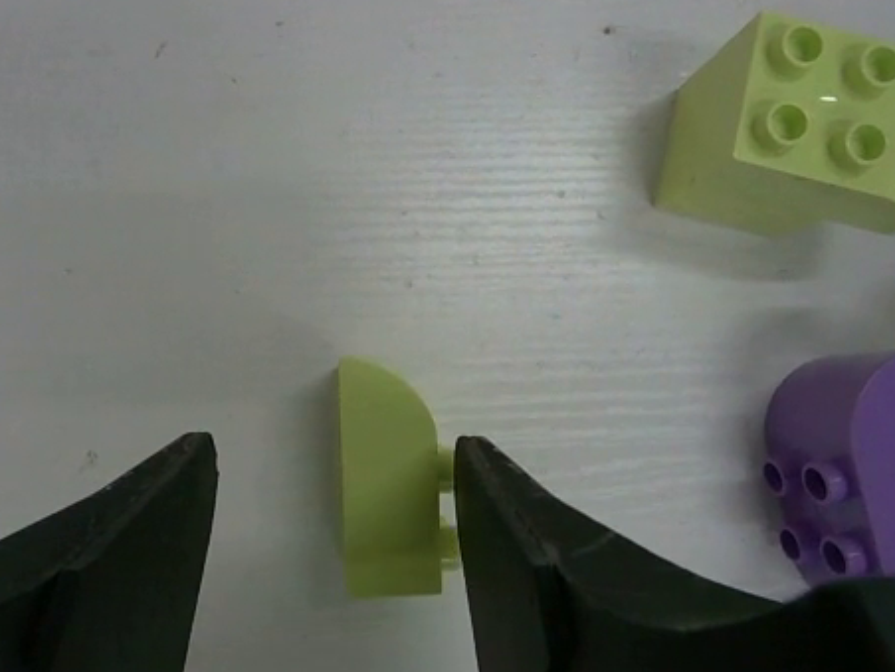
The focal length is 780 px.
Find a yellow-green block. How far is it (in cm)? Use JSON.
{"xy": [798, 127], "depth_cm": 15.0}
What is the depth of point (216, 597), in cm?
17.8
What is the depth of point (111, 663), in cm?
8.8
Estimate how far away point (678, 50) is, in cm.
19.1
